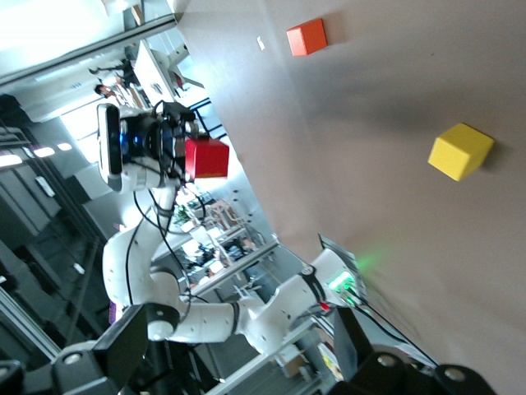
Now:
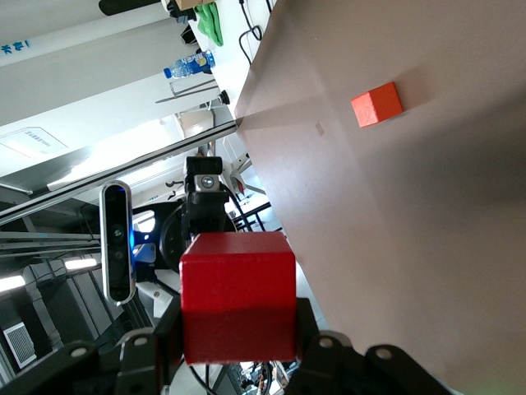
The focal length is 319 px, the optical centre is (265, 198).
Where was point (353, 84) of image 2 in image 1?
[290, 11]
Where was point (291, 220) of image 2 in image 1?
[232, 122]
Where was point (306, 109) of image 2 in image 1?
[249, 21]
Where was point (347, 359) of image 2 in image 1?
on the gripper
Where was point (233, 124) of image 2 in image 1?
[172, 19]
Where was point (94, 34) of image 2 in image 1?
out of view
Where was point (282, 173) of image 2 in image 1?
[224, 78]
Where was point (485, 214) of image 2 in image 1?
[374, 134]
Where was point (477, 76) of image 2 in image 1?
[377, 32]
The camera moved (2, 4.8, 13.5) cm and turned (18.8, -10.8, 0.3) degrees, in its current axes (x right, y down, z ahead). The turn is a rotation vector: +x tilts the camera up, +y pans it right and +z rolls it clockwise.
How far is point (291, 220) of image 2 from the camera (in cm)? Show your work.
In image 1: (232, 122)
Lens distortion: small
Corrected for the turn = (232, 122) rotated by (-18.8, 10.8, -0.3) degrees = (293, 229)
Disparity in y = 229 − 220 = 9 px, too small to triangulate
Estimated depth ≈ 125.5 cm
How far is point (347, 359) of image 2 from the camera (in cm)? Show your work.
In image 1: it moves with the camera, so can't triangulate
Estimated depth ≈ 11.1 cm
